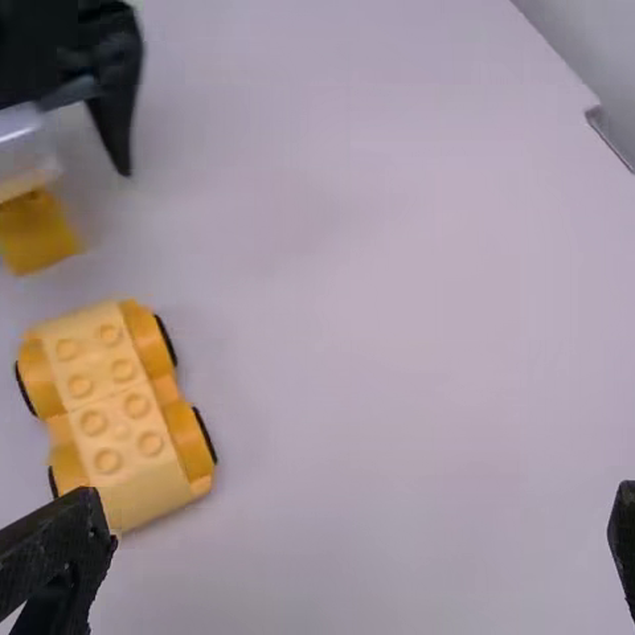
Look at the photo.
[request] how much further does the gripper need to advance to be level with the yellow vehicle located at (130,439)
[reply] To be level with the yellow vehicle located at (130,439), the gripper must still advance 9 centimetres.
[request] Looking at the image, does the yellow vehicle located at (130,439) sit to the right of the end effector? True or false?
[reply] False.
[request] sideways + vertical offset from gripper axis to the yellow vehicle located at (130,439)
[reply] Aligning the claw with the yellow vehicle located at (130,439) in the gripper frame takes 9 centimetres to the left and 5 centimetres down.
